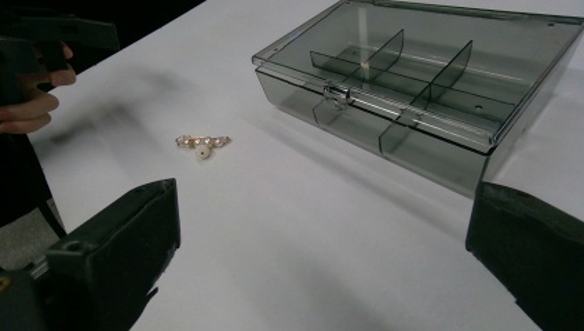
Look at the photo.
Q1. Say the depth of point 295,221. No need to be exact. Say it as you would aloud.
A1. twenty centimetres

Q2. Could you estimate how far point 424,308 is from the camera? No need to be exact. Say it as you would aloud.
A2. fourteen centimetres

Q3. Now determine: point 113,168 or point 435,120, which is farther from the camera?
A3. point 113,168

